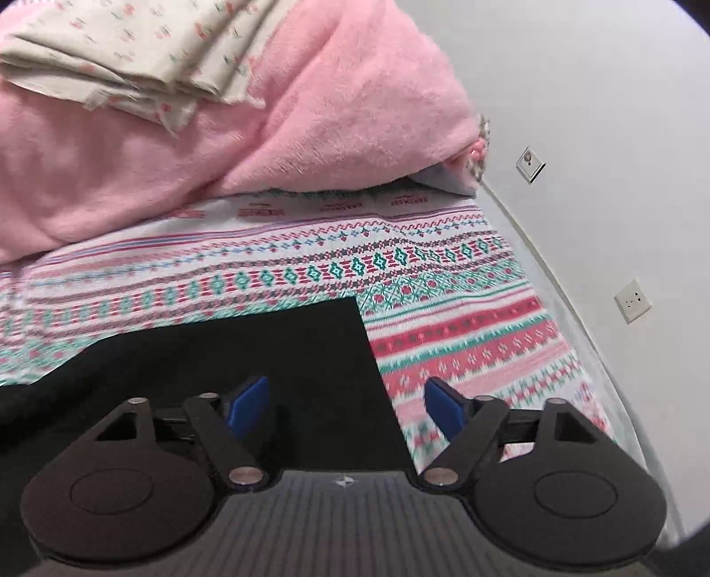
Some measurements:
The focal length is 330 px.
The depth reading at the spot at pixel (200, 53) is 12.5 centimetres.
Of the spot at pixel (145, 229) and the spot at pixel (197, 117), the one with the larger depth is the spot at pixel (145, 229).
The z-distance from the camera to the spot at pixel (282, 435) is 15.6 centimetres.
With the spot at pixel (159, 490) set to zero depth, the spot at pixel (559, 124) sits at 60.9 centimetres.
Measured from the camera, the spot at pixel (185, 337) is 16.7 centimetres away.
